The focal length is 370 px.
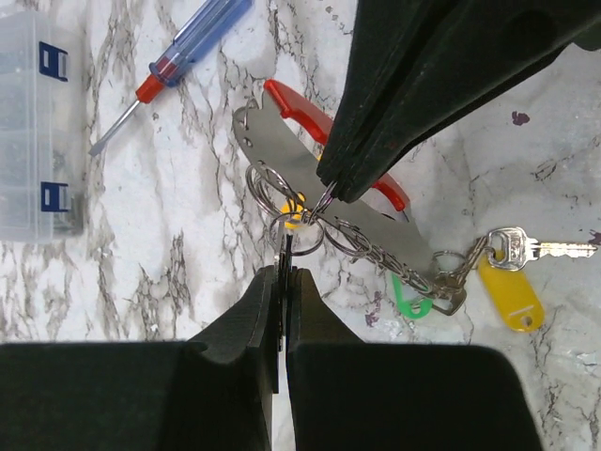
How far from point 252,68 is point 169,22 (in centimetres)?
9.6

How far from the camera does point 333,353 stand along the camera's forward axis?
33mm

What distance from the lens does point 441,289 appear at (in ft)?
0.70

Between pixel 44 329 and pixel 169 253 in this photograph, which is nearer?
pixel 169 253

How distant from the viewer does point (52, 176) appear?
0.33 metres

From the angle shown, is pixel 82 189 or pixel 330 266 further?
pixel 82 189

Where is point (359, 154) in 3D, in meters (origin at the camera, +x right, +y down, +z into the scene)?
(0.016, -0.022, 0.109)

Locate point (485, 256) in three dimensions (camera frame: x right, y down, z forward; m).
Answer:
(0.109, 0.016, 0.220)

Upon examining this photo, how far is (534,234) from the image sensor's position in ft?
0.69

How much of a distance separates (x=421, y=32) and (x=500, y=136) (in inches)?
6.66

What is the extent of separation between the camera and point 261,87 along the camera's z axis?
0.906ft

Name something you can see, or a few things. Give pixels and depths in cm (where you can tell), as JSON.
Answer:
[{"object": "blue-and-red screwdriver", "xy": [178, 57], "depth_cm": 28.6}, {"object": "keys", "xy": [516, 246], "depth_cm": 21.4}, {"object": "keyring", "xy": [270, 142]}, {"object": "clear parts box", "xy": [28, 122]}]

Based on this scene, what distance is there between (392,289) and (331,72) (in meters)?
0.15

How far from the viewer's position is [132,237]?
0.33 metres

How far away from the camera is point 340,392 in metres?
0.03

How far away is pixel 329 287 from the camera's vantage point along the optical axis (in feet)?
0.86

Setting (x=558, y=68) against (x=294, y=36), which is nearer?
(x=558, y=68)

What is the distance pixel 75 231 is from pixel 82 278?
48 mm
